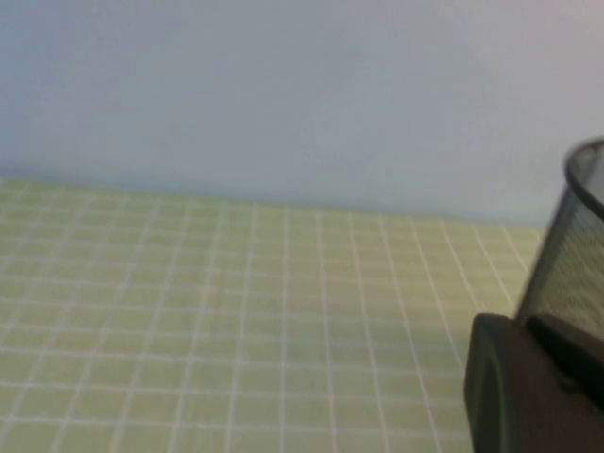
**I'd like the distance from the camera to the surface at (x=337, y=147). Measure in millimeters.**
The surface at (x=337, y=147) sits about 750 millimeters away.

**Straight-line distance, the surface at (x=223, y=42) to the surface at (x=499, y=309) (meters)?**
Approximately 0.443 meters.

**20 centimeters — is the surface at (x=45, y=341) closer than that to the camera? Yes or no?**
no

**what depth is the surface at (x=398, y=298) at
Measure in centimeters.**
Estimated at 63.5 centimeters.

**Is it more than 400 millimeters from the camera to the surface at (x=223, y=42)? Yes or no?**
yes

